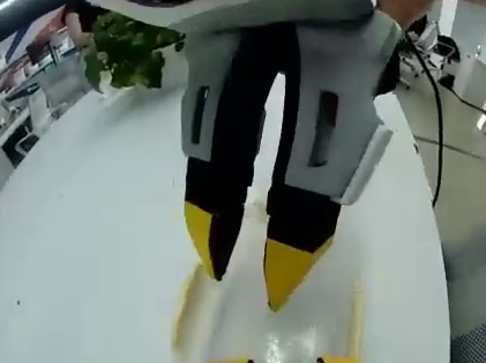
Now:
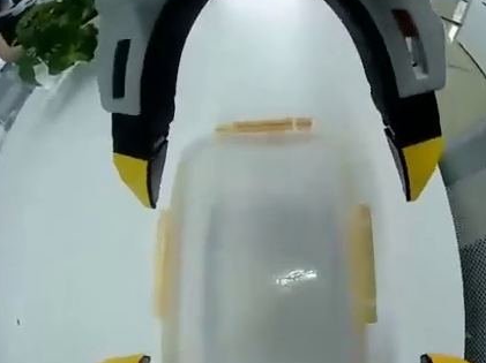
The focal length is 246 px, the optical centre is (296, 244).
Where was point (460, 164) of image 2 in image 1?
[464, 257]
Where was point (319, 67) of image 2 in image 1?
hidden
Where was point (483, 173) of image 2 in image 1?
[485, 266]
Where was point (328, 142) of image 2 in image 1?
[347, 227]
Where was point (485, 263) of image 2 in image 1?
[477, 350]
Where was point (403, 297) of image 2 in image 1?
out of view
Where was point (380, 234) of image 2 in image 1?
[380, 317]
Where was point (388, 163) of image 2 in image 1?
[398, 252]
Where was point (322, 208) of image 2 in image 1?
[332, 286]
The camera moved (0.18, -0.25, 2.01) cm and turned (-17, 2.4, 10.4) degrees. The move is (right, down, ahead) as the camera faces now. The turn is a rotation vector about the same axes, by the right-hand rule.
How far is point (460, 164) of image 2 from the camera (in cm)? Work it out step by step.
Same point in image 1: (464, 257)
Lens distortion: too large to triangulate
Depth by eye: about 20.2 cm
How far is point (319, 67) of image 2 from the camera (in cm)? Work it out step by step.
Same point in image 1: hidden, so can't triangulate
Depth by eye: about 25.2 cm
